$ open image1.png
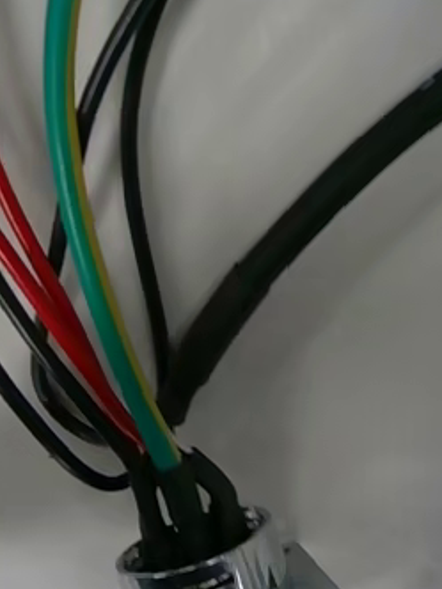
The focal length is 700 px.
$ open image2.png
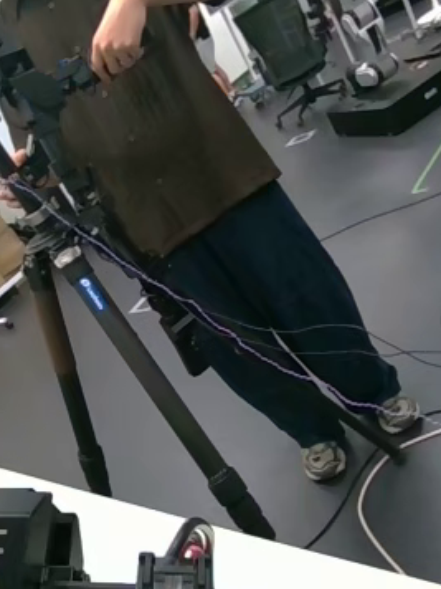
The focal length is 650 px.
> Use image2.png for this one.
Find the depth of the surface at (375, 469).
The picture puts the surface at (375, 469) at a depth of 173.8 centimetres.
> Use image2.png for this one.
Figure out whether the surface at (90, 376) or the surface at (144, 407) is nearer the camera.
Between the surface at (144, 407) and the surface at (90, 376), the one that comes first in depth is the surface at (144, 407).
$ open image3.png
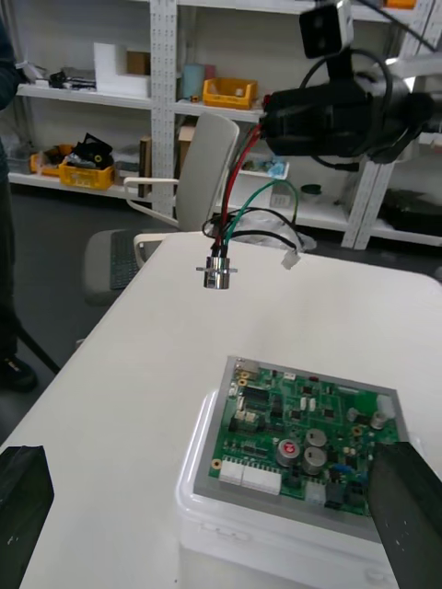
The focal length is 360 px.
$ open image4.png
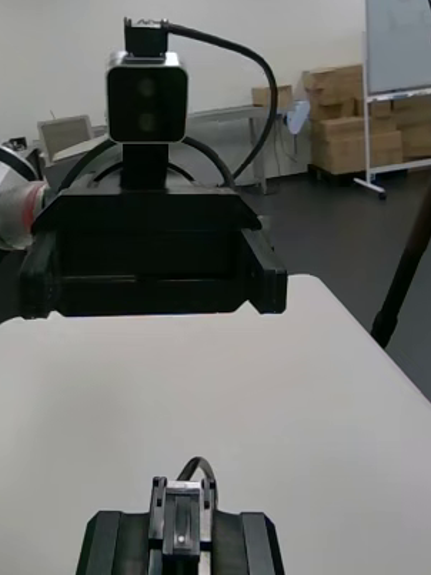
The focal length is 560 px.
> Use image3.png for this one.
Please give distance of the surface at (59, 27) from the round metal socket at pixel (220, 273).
The estimated distance from the round metal socket at pixel (220, 273) to the surface at (59, 27) is 325.3 centimetres.
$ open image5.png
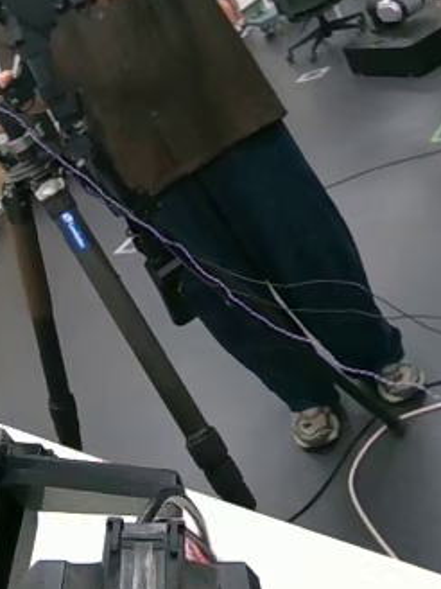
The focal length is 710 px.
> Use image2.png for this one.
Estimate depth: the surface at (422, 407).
The camera sees the surface at (422, 407) at a depth of 184.6 centimetres.
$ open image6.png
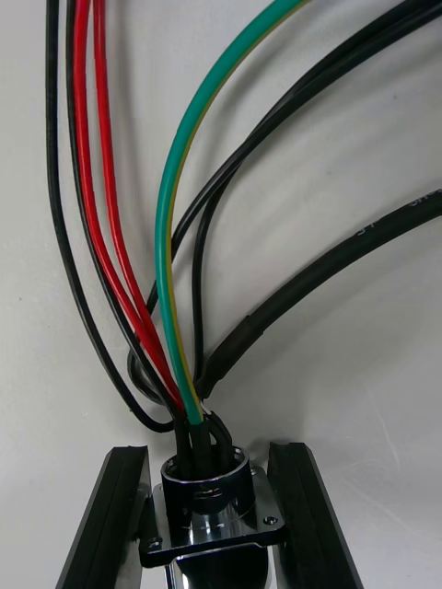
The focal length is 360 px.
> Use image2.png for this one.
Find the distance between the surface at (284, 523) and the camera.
Along the camera's viewing axis, the surface at (284, 523) is 173.6 centimetres out.
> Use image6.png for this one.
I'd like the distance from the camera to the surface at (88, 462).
The surface at (88, 462) sits 11.1 centimetres from the camera.
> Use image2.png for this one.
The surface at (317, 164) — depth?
From where the picture was taken, the surface at (317, 164) is about 413.0 centimetres away.
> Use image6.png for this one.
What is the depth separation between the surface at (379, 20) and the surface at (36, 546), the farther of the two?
The front-to-back separation from the surface at (379, 20) back to the surface at (36, 546) is 6.2 centimetres.
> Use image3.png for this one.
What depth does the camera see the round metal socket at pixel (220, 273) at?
The picture puts the round metal socket at pixel (220, 273) at a depth of 34.2 centimetres.
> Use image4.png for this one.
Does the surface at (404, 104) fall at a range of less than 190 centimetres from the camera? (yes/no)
no
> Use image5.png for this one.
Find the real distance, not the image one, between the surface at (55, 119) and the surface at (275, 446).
distance from the surface at (55, 119) to the surface at (275, 446) is roughly 125.2 centimetres
